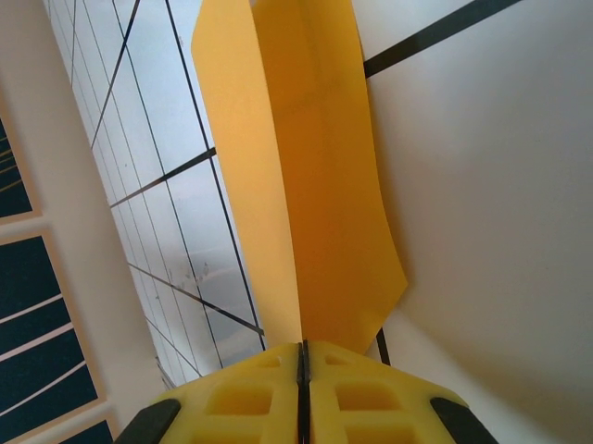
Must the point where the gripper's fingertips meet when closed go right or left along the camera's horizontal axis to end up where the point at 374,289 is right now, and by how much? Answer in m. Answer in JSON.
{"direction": "right", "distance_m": 0.020}

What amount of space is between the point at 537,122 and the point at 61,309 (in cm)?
71.9

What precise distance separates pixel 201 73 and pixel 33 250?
1.947 feet

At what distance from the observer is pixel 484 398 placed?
90 millimetres

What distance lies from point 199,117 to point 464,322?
15.5cm

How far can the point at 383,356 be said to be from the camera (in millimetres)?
119

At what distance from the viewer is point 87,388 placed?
0.634m

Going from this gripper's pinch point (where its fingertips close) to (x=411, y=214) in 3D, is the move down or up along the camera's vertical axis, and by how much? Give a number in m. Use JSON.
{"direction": "up", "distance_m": 0.037}

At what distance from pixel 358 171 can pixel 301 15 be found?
0.135ft

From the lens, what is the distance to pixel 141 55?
0.240 meters

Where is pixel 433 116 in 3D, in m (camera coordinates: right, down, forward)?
(0.030, -0.024, 0.080)

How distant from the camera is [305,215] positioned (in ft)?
0.314

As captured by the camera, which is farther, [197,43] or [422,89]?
[197,43]

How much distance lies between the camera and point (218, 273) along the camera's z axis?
0.770 feet

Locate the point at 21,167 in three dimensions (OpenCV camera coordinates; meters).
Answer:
(-0.441, -0.093, 0.582)

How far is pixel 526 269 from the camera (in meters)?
0.072

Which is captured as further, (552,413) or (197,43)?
(197,43)

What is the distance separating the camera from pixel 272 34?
0.090 meters

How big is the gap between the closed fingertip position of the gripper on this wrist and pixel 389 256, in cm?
3.5

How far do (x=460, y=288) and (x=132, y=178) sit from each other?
366mm

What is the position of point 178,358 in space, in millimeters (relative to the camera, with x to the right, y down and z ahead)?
(-153, 172, 473)

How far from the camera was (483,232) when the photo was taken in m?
0.078

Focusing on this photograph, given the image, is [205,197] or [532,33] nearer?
[532,33]

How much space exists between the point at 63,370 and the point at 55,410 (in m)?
0.067

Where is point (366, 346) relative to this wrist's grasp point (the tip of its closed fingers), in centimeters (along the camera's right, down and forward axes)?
(1.9, 0.2, 1.7)

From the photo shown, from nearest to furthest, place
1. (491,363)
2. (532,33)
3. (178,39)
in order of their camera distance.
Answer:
(532,33) → (491,363) → (178,39)

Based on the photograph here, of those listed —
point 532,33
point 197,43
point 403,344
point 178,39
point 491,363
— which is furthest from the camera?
point 178,39
